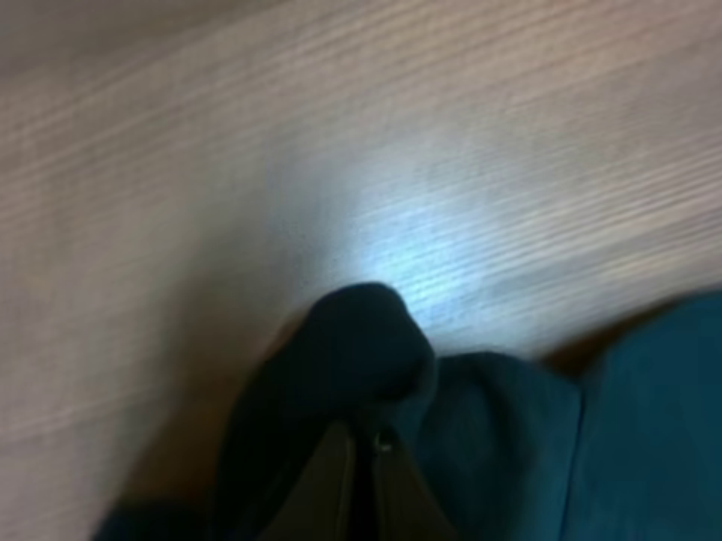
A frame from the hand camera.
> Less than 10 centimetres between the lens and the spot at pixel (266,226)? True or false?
false
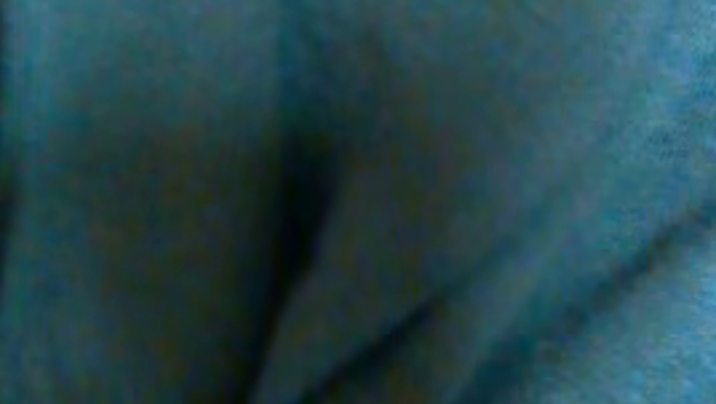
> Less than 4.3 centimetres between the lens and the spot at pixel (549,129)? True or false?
false
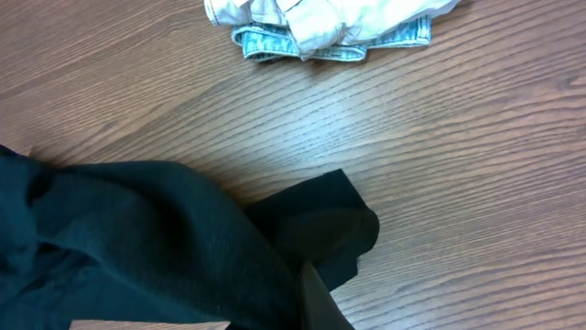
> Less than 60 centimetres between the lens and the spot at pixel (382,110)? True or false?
true
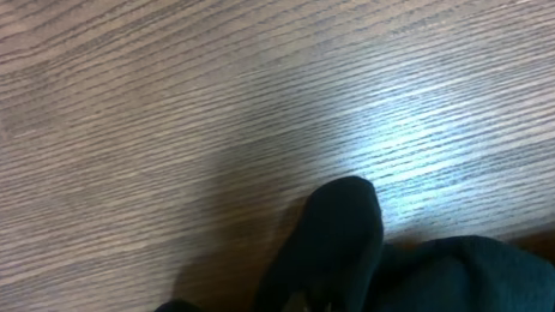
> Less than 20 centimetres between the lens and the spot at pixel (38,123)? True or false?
false
